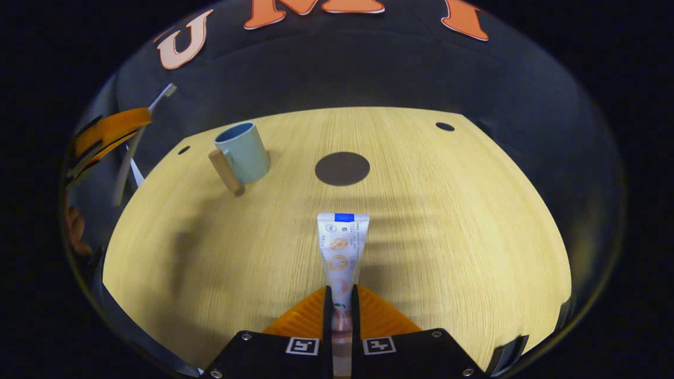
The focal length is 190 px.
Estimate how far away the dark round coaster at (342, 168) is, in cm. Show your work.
Physical span ≈ 9.5 cm
Edge pixels: (315, 169), (369, 169)
Span in the image = 369 − 315 = 54 px
Distance from the camera = focal length × physical span / span in the image = 190 × 9.5 / 54 = 33.4 cm
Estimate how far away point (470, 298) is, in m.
0.16
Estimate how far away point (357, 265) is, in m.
0.14
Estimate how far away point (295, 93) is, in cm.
47.1
